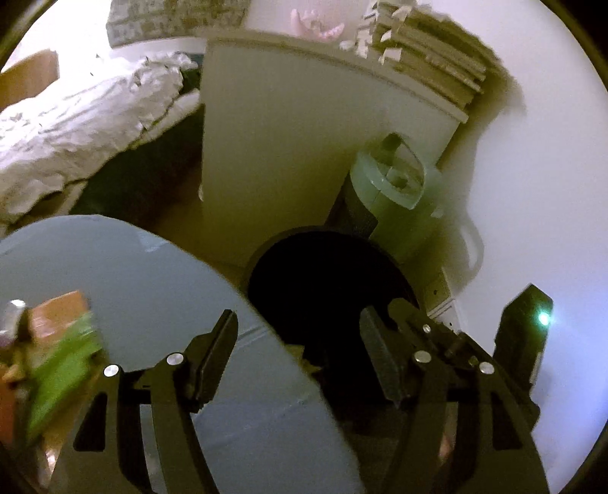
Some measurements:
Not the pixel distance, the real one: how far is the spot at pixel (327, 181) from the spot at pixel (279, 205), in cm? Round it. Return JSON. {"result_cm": 15}
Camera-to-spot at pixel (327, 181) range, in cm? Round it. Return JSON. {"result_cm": 55}
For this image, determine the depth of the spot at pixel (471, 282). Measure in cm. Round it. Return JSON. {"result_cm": 37}
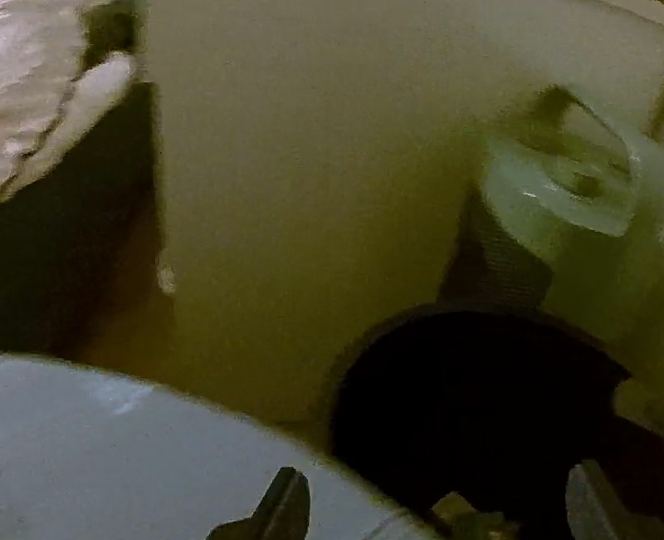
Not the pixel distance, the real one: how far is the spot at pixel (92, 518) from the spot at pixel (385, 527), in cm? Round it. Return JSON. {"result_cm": 12}
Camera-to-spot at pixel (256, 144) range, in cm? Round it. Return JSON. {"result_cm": 54}
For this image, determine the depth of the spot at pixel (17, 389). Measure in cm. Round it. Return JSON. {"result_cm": 21}
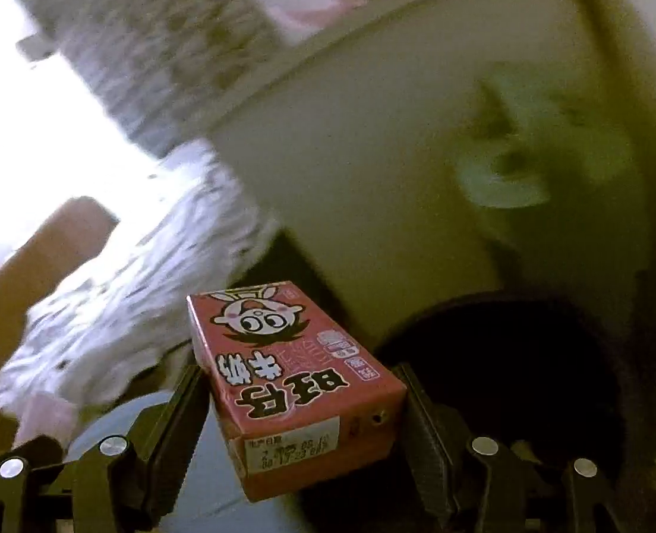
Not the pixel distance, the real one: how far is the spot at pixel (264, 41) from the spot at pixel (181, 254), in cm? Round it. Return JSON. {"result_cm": 106}
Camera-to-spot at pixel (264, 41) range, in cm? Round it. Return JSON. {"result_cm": 148}
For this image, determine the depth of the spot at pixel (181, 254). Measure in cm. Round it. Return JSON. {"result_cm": 129}
